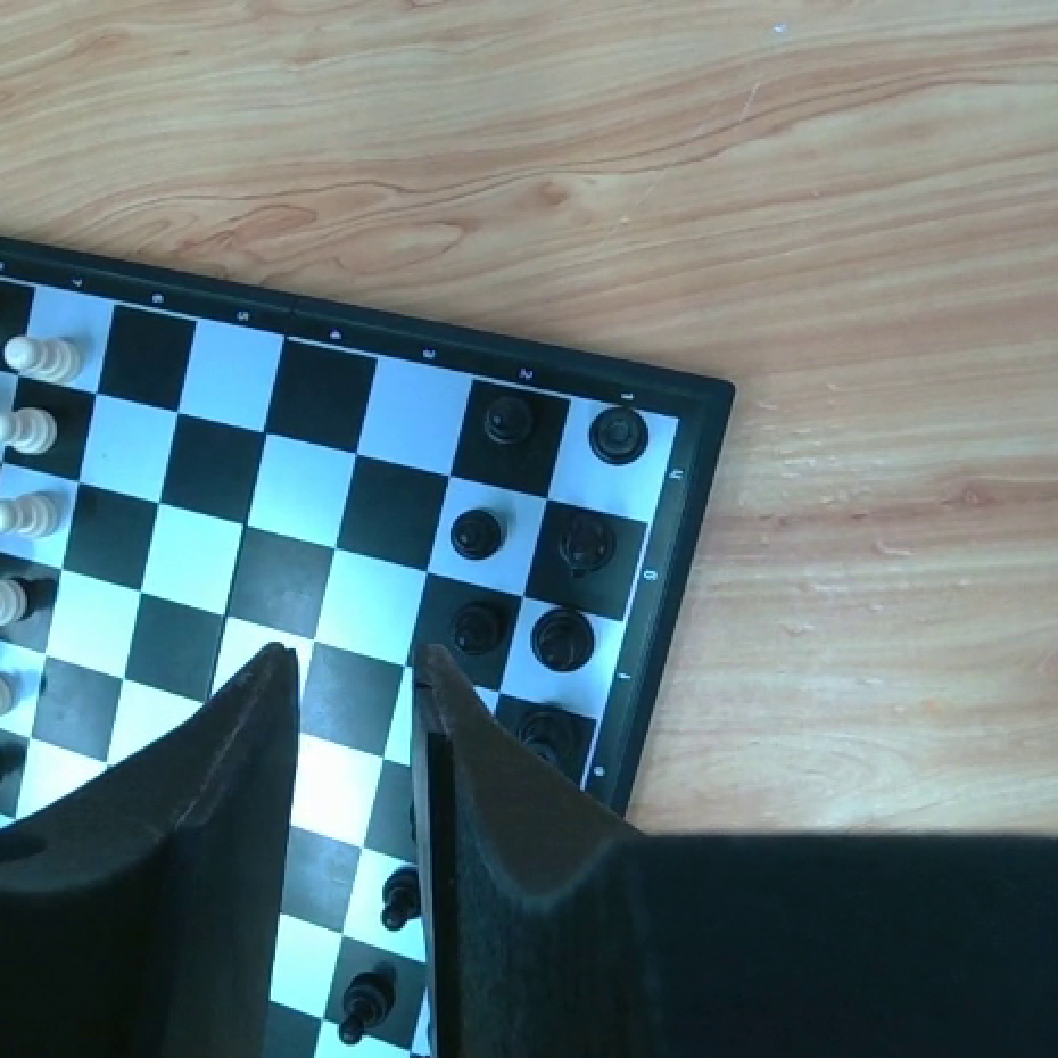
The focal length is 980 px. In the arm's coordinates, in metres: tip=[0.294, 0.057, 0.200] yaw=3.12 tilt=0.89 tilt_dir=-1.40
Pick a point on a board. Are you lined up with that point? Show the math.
Board: at (342, 431)
Where the gripper would land if it went straight down: (495, 602)
Offset right in the picture ≈ -0.049 m
Offset up in the picture ≈ 0.055 m
Picture right, in the arm's axes = (cos(yaw), sin(yaw)) = (cos(3.12), sin(3.12)) = (-1.000, 0.022)
Picture up, in the arm's axes = (-sin(yaw), cos(yaw)) = (-0.022, -1.000)
Move = offset right × picture right + offset up × picture up = -0.049 × (-1.000, 0.022) + 0.055 × (-0.022, -1.000) = (0.048, -0.056) m
Target = tip + move = (0.294, 0.057) + (0.048, -0.056) = (0.342, 0.001) m
Length of the move = √(0.048² + (-0.056)²) = 0.074 m
Lined up (within 0.02 m)? 0.074 ≥ 0.02, so no
